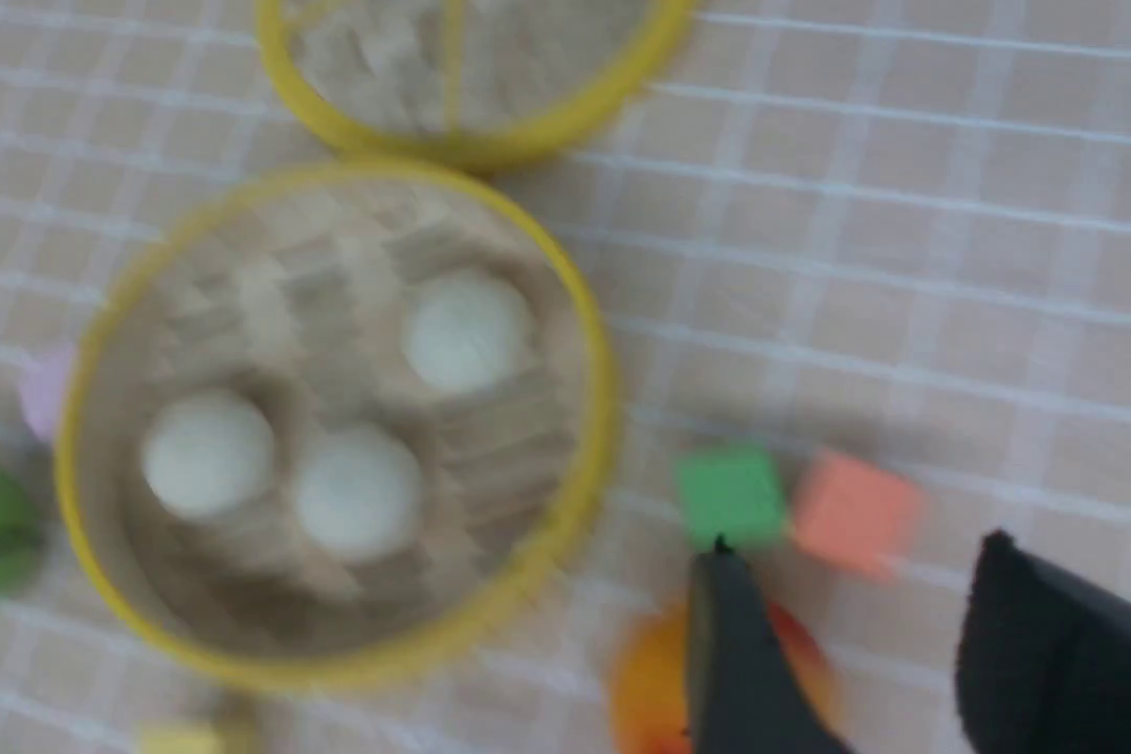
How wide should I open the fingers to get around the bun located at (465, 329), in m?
I'd estimate 0.052 meters.
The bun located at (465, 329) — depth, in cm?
The depth is 36.6 centimeters.
